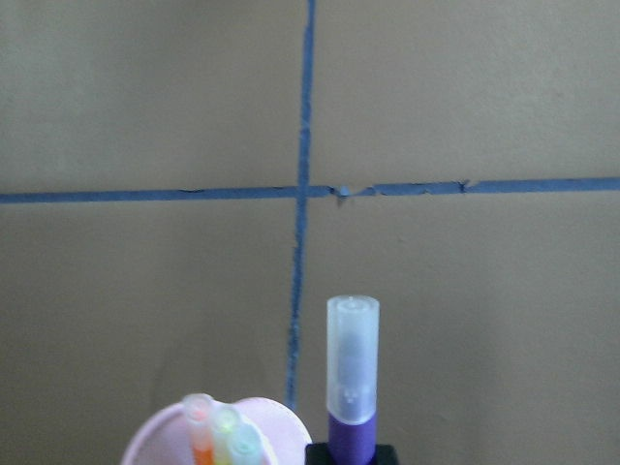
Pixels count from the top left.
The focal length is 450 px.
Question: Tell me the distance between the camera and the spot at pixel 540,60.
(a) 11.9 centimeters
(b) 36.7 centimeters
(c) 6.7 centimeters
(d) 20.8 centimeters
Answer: (b) 36.7 centimeters

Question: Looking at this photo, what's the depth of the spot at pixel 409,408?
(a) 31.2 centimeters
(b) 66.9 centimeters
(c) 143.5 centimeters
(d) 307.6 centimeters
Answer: (a) 31.2 centimeters

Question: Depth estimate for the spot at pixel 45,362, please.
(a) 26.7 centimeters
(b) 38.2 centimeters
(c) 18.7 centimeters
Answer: (b) 38.2 centimeters

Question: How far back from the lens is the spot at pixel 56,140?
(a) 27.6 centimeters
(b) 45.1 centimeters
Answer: (b) 45.1 centimeters

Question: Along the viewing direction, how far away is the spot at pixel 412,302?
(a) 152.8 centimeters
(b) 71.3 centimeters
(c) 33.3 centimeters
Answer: (c) 33.3 centimeters

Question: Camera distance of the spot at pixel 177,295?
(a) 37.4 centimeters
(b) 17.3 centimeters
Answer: (a) 37.4 centimeters

